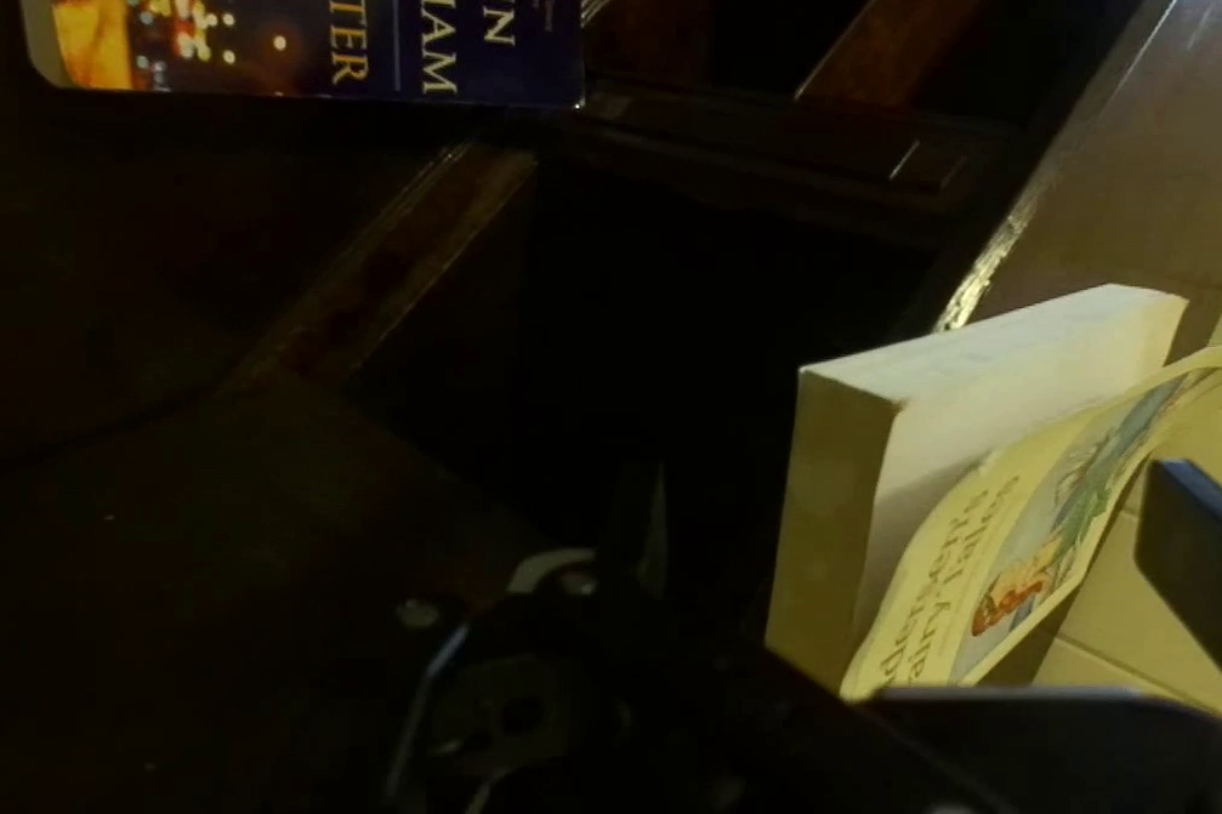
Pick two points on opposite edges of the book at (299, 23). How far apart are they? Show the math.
True size ≈ 19.5 cm
Endpoints: (26, 23), (579, 23)
Size in pixels = 579 - 26 = 553 px
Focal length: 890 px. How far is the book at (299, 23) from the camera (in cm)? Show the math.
Distance from the camera = focal length × true size / size in pixels = 890 × 19.5 / 553 = 31.4 cm
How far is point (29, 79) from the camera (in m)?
0.28
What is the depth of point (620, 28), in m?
0.44
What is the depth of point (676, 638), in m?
0.10
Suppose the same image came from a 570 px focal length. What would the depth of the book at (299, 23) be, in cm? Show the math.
Distance from the camera = focal length × true size / size in pixels = 570 × 19.5 / 553 = 20.1 cm
